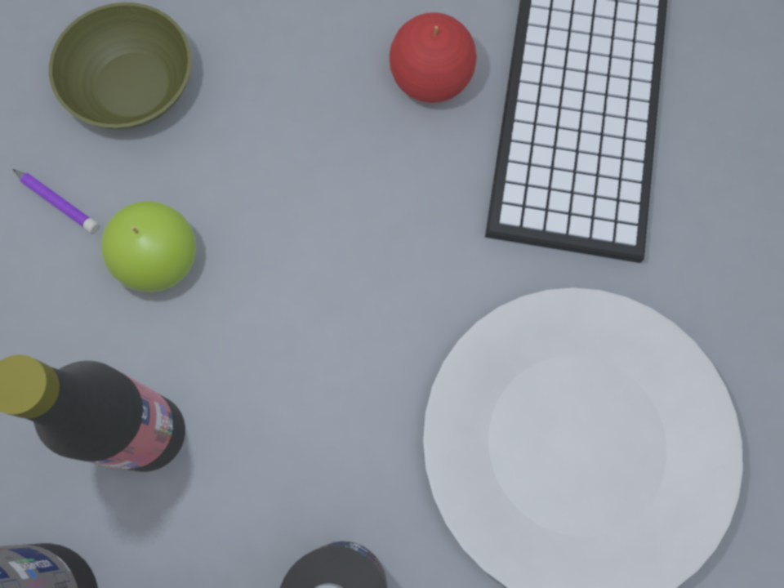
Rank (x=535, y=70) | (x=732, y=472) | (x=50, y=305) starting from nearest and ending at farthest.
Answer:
(x=732, y=472), (x=50, y=305), (x=535, y=70)

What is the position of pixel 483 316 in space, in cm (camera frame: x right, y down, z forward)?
(7.4, 1.8, 64.9)

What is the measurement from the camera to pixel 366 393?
631mm

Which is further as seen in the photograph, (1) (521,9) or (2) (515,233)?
(1) (521,9)

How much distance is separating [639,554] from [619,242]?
0.793 ft

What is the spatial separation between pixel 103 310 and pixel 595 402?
1.310 feet

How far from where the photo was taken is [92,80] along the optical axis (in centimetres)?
69.5

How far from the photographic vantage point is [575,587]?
57.8 cm

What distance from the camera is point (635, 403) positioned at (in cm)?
62.8

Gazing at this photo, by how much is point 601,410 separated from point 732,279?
0.523ft

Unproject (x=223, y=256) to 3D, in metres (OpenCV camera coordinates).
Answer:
(-0.139, -0.031, 0.660)

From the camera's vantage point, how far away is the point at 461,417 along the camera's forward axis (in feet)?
2.016

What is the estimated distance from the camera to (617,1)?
715mm

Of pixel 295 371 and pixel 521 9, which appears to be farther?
pixel 521 9

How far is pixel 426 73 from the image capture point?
64.5 cm

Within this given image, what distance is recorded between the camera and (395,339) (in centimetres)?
64.3

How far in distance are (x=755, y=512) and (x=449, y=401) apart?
0.813ft
